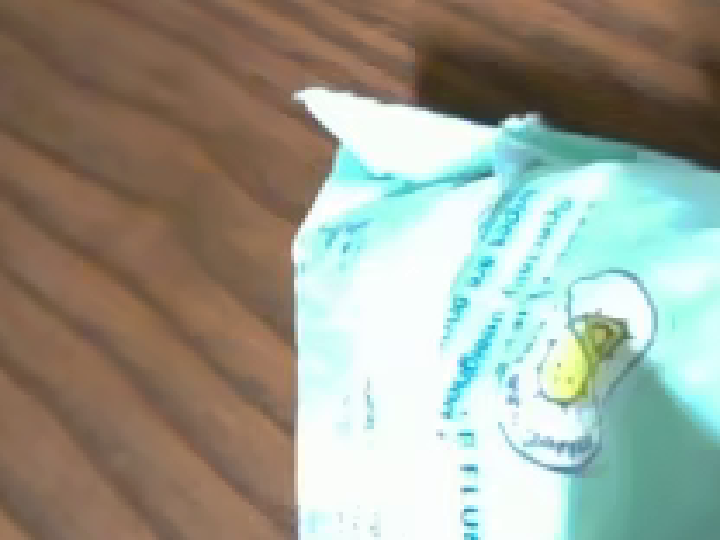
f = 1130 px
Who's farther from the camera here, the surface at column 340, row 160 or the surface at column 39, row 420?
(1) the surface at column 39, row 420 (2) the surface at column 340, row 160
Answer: (1)
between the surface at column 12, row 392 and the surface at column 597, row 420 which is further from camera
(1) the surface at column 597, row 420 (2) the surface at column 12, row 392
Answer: (2)
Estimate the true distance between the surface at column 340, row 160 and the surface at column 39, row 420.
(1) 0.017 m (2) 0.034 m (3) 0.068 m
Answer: (3)
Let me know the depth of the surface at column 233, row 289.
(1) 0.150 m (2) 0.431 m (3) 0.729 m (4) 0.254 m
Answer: (1)
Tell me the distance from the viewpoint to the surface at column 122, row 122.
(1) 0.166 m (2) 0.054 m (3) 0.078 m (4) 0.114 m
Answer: (1)
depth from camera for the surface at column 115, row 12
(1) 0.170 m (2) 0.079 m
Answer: (1)
